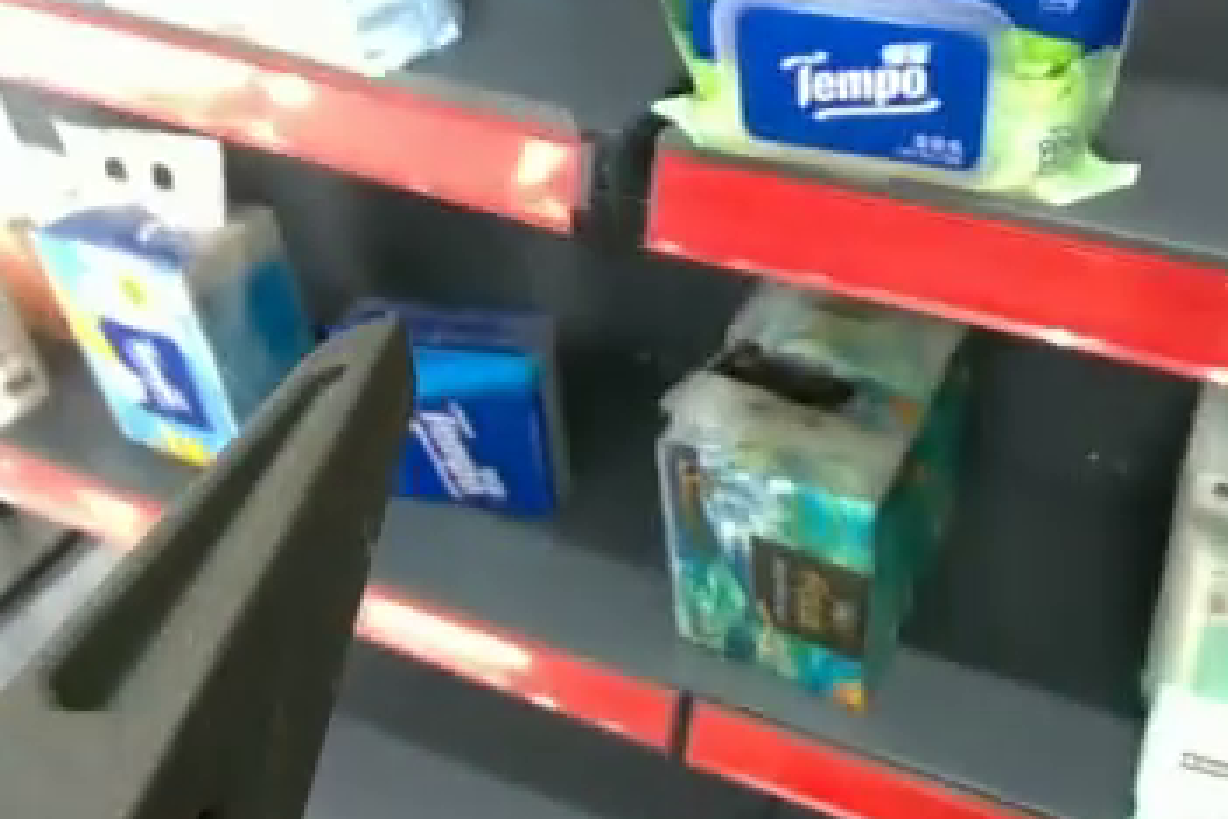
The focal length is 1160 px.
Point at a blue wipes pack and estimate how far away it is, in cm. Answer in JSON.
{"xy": [904, 50], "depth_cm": 40.8}
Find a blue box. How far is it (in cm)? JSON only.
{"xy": [183, 302], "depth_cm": 75.4}
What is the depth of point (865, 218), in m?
0.447
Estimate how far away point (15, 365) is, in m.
0.898
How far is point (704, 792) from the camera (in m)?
1.057
